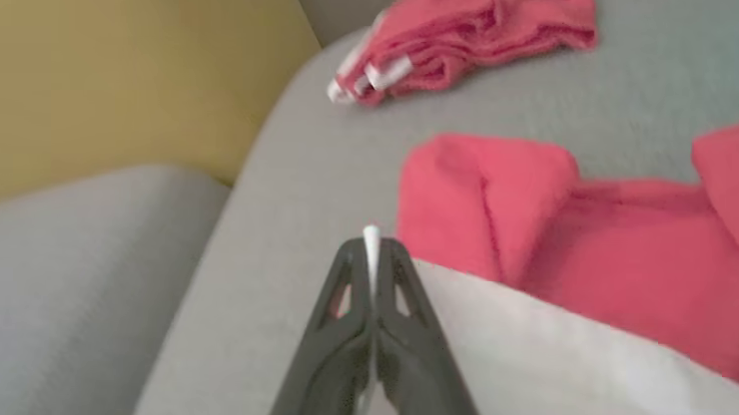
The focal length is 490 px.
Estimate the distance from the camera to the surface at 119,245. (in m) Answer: About 0.457 metres.
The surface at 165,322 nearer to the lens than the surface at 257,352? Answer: No.
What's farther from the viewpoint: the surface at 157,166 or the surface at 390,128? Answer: The surface at 157,166.
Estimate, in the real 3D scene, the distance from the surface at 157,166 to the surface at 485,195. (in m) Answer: About 0.478 metres.
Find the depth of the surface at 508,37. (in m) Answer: About 0.316 metres.
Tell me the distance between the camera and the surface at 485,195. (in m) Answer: About 0.196 metres.
